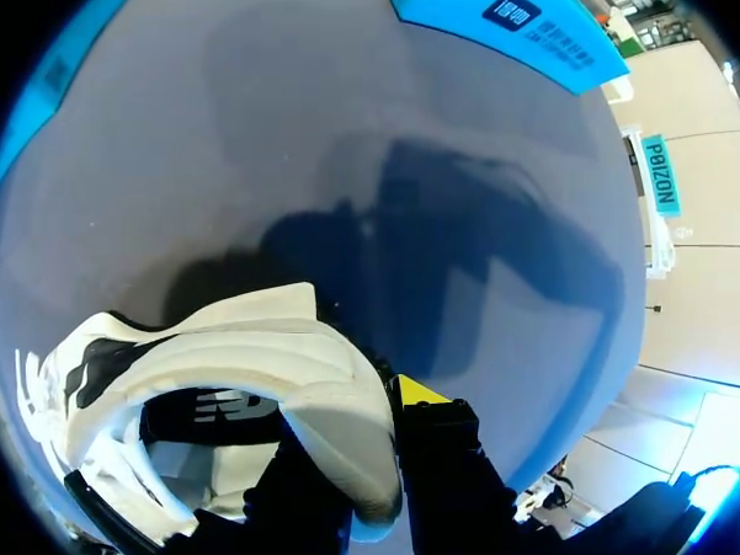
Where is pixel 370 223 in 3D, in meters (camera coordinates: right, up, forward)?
(0.000, 0.036, 0.167)

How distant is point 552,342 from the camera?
0.23 metres

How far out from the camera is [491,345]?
0.20 m

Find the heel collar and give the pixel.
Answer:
(303, 361)

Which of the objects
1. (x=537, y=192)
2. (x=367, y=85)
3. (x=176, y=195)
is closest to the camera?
(x=176, y=195)

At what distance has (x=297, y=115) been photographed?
0.15m

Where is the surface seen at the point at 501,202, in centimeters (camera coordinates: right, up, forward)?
(11.5, 6.7, 20.1)

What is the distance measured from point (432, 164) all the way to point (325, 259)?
0.352ft

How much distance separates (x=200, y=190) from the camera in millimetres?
134

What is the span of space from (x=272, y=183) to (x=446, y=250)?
0.13 metres

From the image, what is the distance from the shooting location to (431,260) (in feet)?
0.59

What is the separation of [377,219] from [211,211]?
0.11 meters

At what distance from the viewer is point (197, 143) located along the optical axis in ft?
0.43

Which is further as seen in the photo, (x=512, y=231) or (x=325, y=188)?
(x=512, y=231)

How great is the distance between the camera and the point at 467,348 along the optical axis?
7.61 inches

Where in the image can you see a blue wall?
[514, 15]

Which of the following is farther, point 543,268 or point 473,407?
point 543,268

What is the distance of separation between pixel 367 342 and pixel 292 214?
96 mm

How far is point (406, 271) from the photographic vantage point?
0.18 meters
